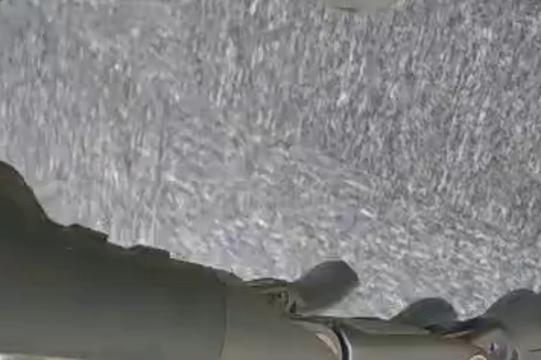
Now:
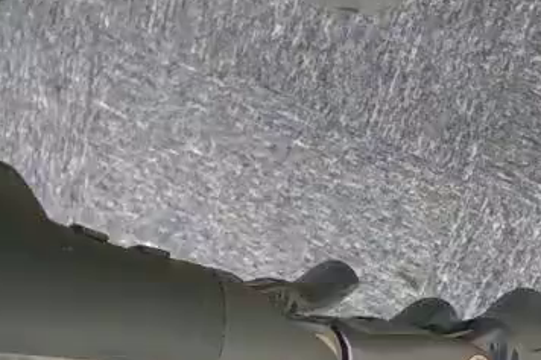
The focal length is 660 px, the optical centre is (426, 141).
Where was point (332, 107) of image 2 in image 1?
[399, 174]
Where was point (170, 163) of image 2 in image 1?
[236, 235]
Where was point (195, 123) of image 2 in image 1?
[261, 195]
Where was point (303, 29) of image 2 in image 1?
[368, 96]
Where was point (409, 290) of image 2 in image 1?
out of view
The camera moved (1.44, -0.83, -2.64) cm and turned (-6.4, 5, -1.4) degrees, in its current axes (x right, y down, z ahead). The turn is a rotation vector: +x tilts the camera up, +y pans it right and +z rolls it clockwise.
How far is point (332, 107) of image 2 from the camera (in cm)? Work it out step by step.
Same point in image 1: (399, 174)
Lens distortion: small
With the camera's turn undone = (399, 174) rotated by (6.4, -5, 1.4) degrees = (341, 99)
Parallax in x = 341 − 332 = 9 px, too small to triangulate
Estimated depth ≈ 80.4 cm
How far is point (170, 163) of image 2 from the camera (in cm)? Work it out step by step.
Same point in image 1: (236, 235)
Lens distortion: small
With the camera's turn undone = (236, 235) rotated by (6.4, -5, 1.4) degrees = (173, 157)
Parallax in y = 157 − 163 = -6 px, too small to triangulate
Estimated depth ≈ 91.0 cm
